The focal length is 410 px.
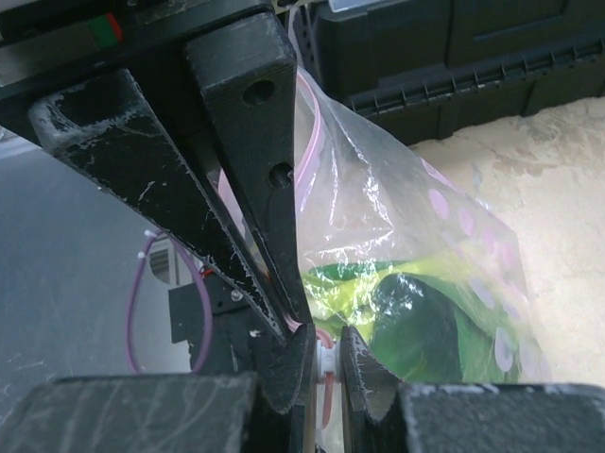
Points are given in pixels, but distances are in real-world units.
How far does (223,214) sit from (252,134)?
1.23 inches

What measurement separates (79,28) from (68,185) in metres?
0.615

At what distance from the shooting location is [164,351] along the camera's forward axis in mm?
463

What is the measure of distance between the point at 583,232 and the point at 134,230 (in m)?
0.547

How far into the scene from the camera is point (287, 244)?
13.6 centimetres

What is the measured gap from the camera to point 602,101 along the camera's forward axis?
0.513 m

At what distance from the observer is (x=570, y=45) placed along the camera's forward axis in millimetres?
414

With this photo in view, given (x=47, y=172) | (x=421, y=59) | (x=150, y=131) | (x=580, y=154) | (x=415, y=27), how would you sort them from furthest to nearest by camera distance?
1. (x=47, y=172)
2. (x=580, y=154)
3. (x=421, y=59)
4. (x=415, y=27)
5. (x=150, y=131)

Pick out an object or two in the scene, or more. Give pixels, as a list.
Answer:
- food [429, 330]
- zip-top bag [401, 212]

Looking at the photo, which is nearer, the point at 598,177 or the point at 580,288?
the point at 580,288

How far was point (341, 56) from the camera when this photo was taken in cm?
39.8

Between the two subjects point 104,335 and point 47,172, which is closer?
point 104,335

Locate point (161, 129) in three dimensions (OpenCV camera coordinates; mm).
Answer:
(-30, -20, 90)

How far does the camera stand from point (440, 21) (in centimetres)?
38.2

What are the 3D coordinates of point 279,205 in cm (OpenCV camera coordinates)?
(-0.7, -0.6, 12.6)

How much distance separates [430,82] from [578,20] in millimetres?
160

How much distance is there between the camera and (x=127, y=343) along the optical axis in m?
0.475

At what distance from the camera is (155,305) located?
19.47 inches
